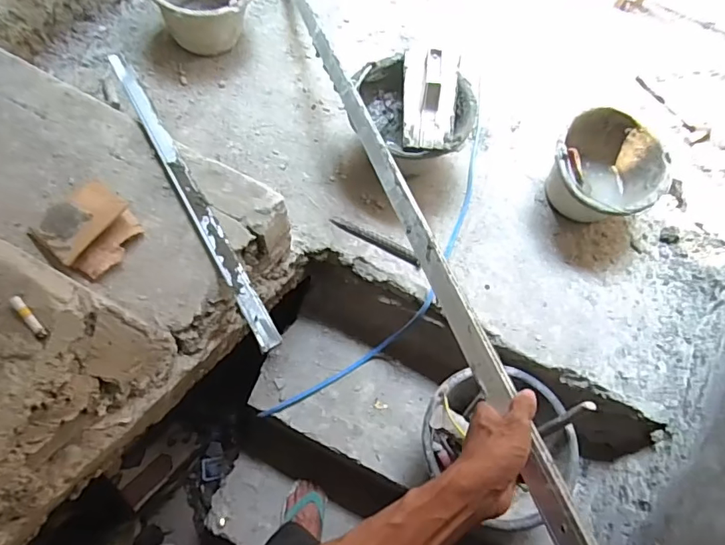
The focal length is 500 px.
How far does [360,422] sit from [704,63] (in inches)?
50.21

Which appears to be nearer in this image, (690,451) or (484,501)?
(484,501)

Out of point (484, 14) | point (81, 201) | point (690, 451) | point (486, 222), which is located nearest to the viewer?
point (81, 201)

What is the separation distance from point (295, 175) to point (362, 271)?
266mm

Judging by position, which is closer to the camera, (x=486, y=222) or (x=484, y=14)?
(x=486, y=222)

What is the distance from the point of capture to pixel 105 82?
45.81 inches

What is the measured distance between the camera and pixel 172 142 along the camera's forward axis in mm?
800

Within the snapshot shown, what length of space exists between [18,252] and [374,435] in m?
0.82

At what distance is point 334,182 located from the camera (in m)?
1.10

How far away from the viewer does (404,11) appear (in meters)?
1.30

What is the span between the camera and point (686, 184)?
1154 mm

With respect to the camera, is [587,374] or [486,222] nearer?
[587,374]

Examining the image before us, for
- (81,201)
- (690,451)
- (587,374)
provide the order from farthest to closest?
(587,374), (690,451), (81,201)

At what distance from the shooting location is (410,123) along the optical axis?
95.7cm

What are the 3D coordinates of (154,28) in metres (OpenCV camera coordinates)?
(-0.521, -0.611, 1.244)

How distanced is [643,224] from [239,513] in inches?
45.95

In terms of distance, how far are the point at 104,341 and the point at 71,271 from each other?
23.4 cm

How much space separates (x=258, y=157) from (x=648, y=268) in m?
0.89

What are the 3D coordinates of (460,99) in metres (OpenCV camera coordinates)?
(0.199, -0.351, 1.008)

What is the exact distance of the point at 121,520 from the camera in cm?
133.7

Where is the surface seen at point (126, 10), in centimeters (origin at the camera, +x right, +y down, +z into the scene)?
(-59.1, -65.4, 124.5)

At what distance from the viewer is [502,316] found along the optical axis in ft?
3.38

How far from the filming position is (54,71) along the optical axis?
1150 mm
